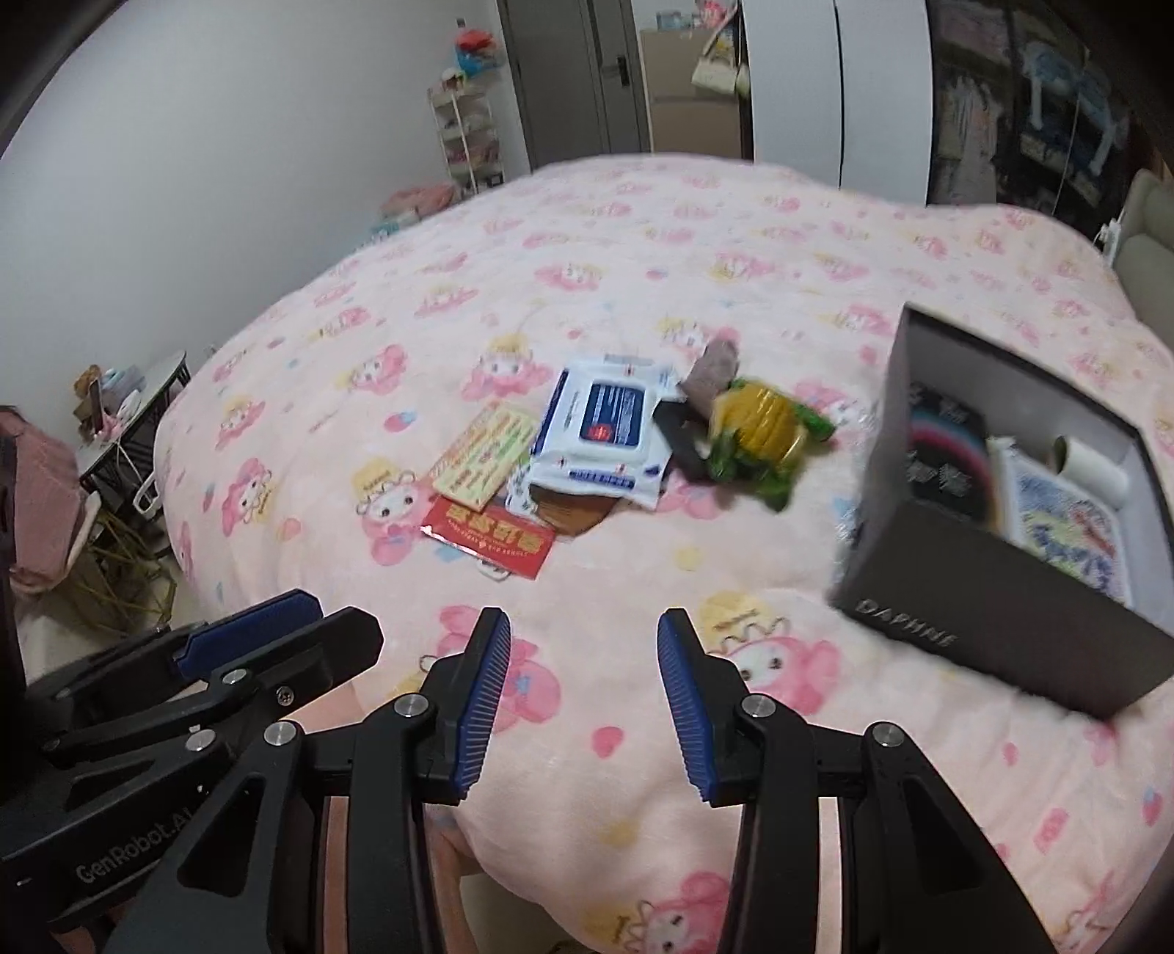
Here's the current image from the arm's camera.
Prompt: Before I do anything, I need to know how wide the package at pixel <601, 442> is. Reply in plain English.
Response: The real width of the package at pixel <601, 442> is roughly 9.6 centimeters.

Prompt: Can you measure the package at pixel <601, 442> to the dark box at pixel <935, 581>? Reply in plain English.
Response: Straight-line distance, the package at pixel <601, 442> to the dark box at pixel <935, 581>: 24.2 centimeters.

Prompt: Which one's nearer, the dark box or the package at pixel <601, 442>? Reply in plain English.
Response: Of the dark box and the package at pixel <601, 442>, the camera is closer to the dark box.

